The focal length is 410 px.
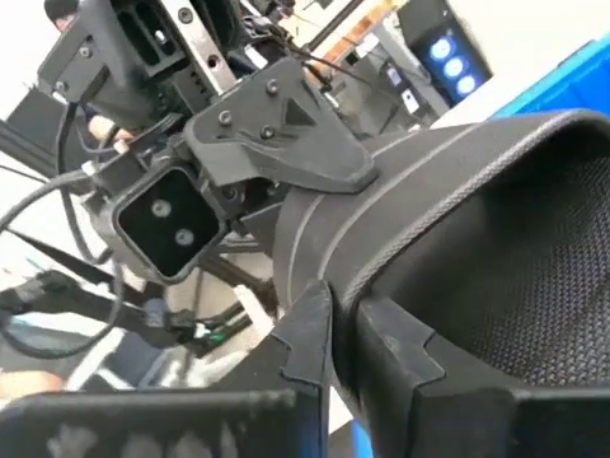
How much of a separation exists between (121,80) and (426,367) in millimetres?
159

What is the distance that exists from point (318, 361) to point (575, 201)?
0.390 feet

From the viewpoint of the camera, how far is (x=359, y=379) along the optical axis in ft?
0.306

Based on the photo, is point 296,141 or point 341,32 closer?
point 296,141

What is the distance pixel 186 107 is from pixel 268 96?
0.043 m

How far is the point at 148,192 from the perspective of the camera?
0.179 meters

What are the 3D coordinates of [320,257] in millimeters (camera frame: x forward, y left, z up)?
(120, -5, -8)

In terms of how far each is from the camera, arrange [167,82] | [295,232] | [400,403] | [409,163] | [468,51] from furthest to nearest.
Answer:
[468,51], [167,82], [295,232], [409,163], [400,403]

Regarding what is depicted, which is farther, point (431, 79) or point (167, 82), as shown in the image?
point (431, 79)

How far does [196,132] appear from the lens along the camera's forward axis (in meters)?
0.156

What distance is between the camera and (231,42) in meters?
0.169

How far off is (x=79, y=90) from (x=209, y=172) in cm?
6.7

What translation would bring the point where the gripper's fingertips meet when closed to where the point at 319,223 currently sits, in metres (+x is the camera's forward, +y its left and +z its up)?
(0.023, 0.007, 0.020)

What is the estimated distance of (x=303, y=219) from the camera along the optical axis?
14.3cm

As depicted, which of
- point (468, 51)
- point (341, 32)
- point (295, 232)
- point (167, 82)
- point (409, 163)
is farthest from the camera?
point (468, 51)

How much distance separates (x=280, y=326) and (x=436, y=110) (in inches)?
78.88

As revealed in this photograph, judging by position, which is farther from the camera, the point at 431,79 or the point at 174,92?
the point at 431,79

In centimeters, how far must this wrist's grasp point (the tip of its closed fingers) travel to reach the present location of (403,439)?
4.5

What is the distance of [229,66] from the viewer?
168 mm

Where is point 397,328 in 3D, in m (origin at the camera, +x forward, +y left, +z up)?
(0.077, -0.017, -0.019)

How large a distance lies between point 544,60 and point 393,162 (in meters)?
0.787

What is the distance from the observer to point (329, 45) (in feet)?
5.199

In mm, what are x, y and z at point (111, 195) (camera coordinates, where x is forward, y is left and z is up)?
(178, 83, 14)

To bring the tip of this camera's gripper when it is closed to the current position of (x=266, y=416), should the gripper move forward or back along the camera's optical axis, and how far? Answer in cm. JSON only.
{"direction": "back", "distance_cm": 7.4}

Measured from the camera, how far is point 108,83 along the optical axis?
0.567 ft

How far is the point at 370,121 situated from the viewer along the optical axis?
2386 mm

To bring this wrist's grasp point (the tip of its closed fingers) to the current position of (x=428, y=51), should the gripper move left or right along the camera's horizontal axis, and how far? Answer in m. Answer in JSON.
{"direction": "right", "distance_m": 0.564}
